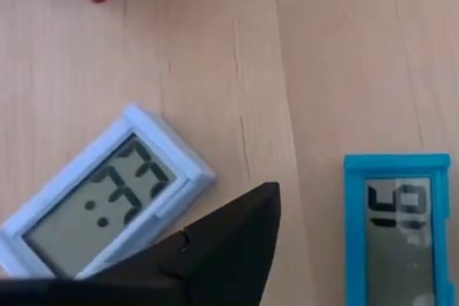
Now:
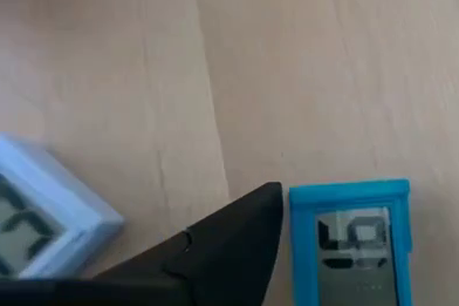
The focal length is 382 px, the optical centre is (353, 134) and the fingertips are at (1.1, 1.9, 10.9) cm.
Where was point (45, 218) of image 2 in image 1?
[163, 168]
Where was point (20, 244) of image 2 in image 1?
[146, 186]
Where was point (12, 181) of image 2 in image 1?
[141, 138]
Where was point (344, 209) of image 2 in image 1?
[390, 177]
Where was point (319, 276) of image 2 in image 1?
[366, 232]
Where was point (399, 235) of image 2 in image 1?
[438, 202]
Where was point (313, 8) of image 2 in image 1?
[372, 0]
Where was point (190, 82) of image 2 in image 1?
[268, 66]
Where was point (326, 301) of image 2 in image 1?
[371, 254]
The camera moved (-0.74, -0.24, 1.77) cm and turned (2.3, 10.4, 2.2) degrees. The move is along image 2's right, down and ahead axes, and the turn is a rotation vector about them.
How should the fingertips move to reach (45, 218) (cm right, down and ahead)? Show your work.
Same point in image 1: (163, 168)
Lens distortion: small, but the point shifts too little to triangulate reliably
Depth ≈ 9.3 cm
Right of the camera = (x - centre x) * depth / focal length = (45 - 353) * 9.3 / 382 = -7.5 cm
Down from the camera = (y - centre y) * depth / focal length = (218 - 134) * 9.3 / 382 = 2.0 cm
Offset = (right, down, depth) - fingertips = (-7.5, 2.0, 9.3) - (1.1, 1.9, 10.9) = (-8.6, 0.1, -1.6) cm
Would the fingertips close on that exact spot? no
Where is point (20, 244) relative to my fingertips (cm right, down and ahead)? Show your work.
Same point in image 1: (146, 186)
Lens distortion: small, but the point shifts too little to triangulate reliably
Depth ≈ 9.1 cm
Right of the camera = (x - centre x) * depth / focal length = (20 - 353) * 9.1 / 382 = -7.9 cm
Down from the camera = (y - centre y) * depth / focal length = (244 - 134) * 9.1 / 382 = 2.6 cm
Offset = (right, down, depth) - fingertips = (-7.9, 2.6, 9.1) - (1.1, 1.9, 10.9) = (-9.0, 0.7, -1.8) cm
Would the fingertips close on that exact spot? no
